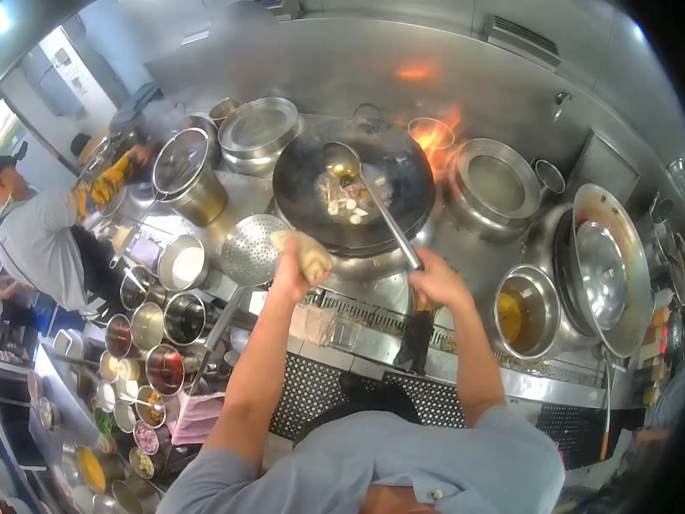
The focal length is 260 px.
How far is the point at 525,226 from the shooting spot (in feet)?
2.39

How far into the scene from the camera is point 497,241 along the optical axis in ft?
2.51

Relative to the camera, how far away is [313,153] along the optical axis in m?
0.75

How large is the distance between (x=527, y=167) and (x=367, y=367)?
3.889ft

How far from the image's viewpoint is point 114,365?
1.959 ft

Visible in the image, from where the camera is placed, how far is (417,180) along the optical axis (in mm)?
679

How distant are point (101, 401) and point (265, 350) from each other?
0.80 meters

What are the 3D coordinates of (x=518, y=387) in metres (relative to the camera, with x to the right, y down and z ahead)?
(0.532, 0.370, 0.572)

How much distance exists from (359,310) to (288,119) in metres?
0.73

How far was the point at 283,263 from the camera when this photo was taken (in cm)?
49.0

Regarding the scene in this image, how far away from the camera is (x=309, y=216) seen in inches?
29.03

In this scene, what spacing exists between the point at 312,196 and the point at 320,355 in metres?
0.93

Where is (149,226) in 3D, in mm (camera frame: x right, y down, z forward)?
(-845, -142, 925)

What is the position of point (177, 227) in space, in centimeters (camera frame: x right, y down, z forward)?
(-62.7, -11.6, 86.3)

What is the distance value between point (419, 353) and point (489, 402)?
0.892 ft

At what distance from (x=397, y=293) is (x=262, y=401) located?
0.51 meters

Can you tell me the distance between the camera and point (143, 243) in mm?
761

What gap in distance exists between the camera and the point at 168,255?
2.354 ft
